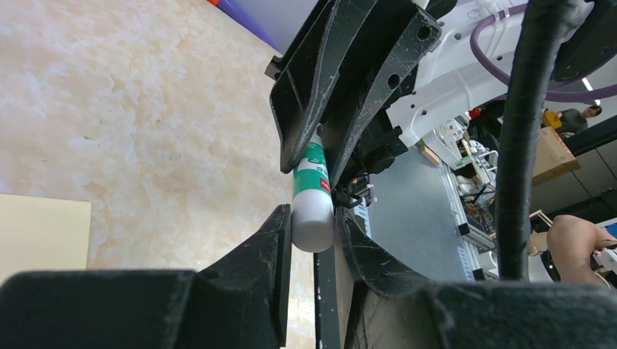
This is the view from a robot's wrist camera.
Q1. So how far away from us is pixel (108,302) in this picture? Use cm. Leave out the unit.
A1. 3.2

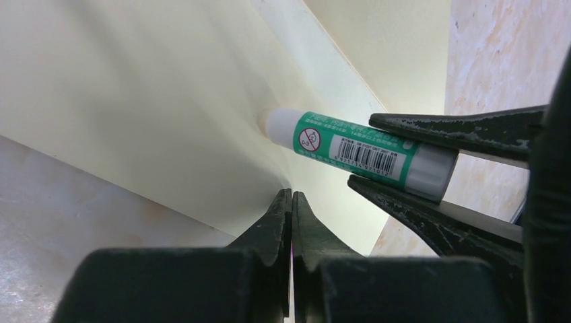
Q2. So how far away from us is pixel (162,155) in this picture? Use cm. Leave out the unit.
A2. 11.4

